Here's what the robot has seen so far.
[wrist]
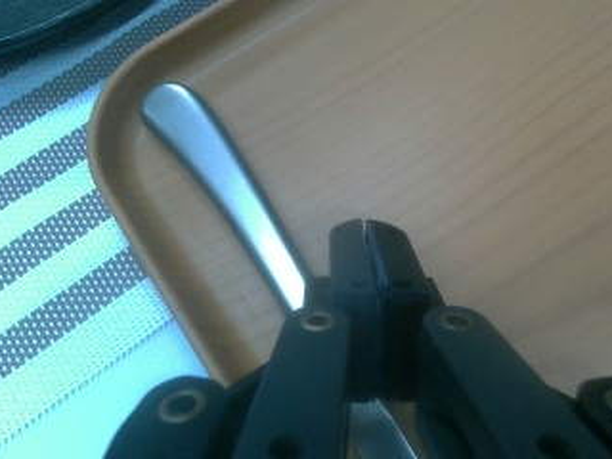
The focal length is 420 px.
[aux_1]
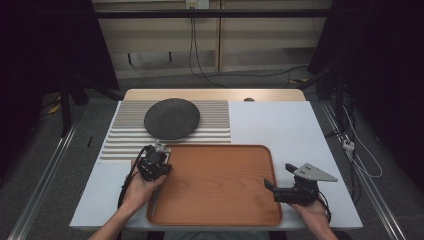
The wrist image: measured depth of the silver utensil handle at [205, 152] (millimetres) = 122
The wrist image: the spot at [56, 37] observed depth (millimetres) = 146
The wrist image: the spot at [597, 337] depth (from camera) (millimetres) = 105
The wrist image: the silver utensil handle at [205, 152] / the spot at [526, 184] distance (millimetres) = 94
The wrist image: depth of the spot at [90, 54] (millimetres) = 143
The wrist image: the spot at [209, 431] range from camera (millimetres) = 48
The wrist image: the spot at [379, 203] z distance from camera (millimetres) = 119
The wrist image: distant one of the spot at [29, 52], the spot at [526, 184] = spot at [29, 52]
